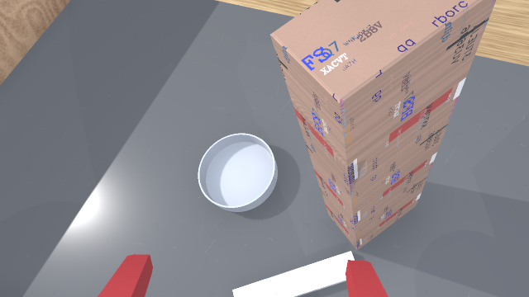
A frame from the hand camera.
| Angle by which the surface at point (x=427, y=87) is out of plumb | 0 deg |
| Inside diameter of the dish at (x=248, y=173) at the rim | 71 mm |
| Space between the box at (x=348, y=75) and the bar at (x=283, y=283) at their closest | 5 mm |
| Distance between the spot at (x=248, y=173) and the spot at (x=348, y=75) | 251 mm |
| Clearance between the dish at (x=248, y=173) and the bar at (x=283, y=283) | 63 mm |
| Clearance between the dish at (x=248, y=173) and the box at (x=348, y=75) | 55 mm |
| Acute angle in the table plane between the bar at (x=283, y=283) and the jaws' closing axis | 17 deg |
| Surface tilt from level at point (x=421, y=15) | 0 deg |
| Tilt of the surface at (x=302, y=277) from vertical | 90 deg |
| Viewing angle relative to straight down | 29 deg |
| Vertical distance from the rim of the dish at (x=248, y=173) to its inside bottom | 14 mm |
